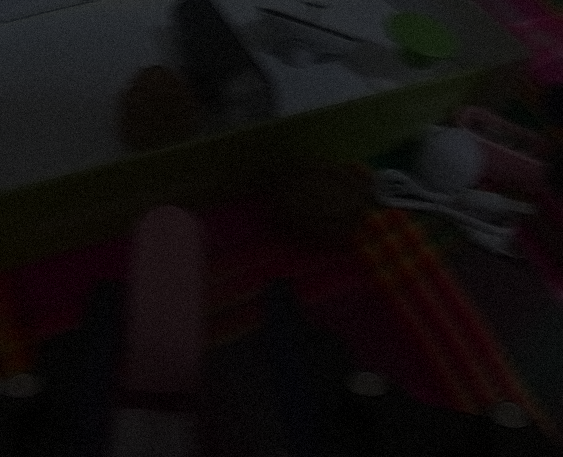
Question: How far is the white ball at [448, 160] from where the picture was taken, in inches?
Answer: 6.6 in

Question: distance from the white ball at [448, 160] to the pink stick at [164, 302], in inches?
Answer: 4.4 in

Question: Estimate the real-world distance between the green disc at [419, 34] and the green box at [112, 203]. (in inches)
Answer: 5.6 in

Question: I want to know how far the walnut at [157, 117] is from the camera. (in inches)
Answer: 5.8 in

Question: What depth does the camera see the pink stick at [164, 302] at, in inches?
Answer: 4.5 in

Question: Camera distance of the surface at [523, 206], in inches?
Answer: 6.3 in

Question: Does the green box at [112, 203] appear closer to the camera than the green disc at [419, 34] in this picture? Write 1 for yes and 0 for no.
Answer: 1

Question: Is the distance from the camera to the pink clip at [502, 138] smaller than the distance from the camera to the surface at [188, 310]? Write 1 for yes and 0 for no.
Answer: 0

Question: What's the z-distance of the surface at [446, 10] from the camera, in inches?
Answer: 9.0 in

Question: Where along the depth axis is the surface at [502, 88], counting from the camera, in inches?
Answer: 7.8 in

